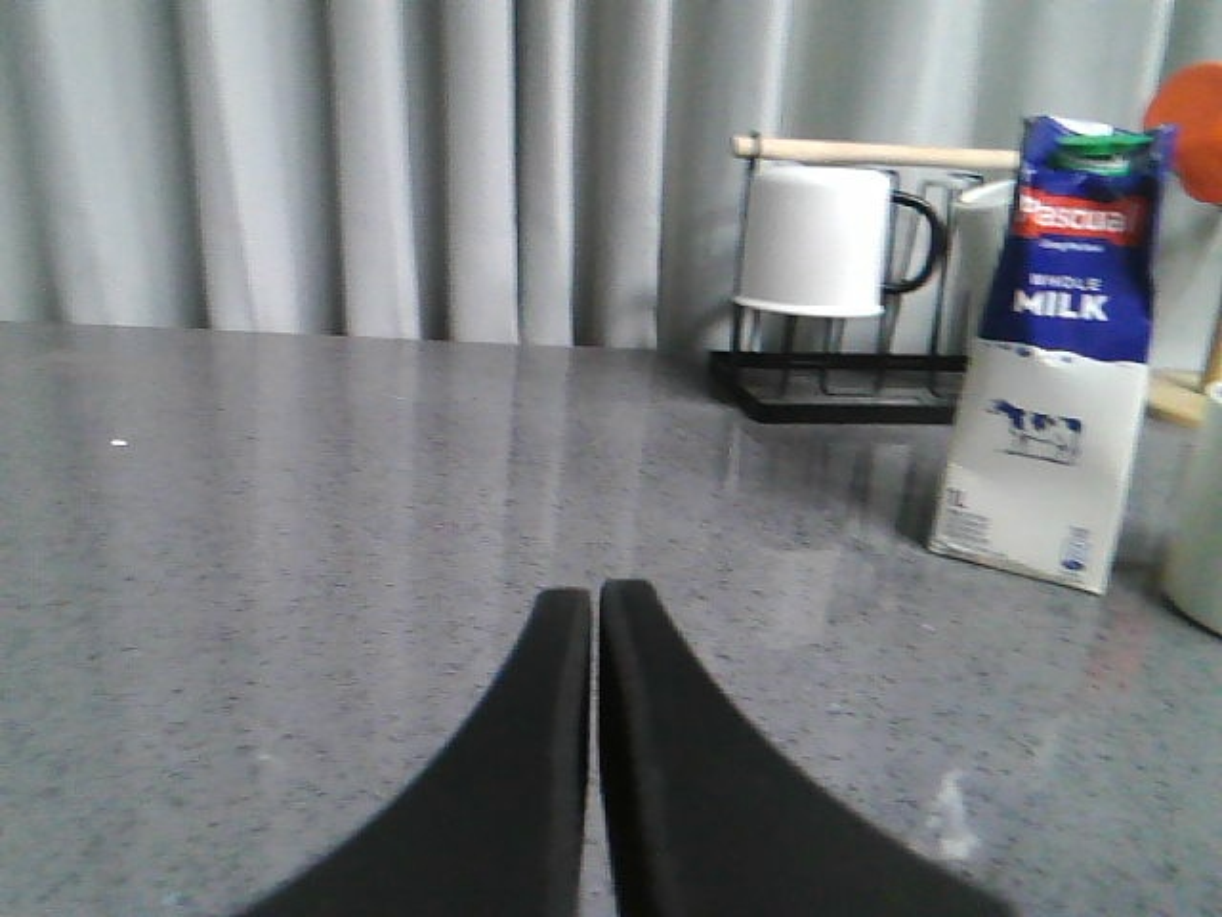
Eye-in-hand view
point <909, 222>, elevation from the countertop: 0.13 meters
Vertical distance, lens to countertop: 0.20 meters
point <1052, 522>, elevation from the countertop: 0.03 meters
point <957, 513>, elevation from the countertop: 0.02 meters
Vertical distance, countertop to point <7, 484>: 0.00 meters
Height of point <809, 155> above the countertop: 0.17 meters
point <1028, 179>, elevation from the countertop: 0.18 meters
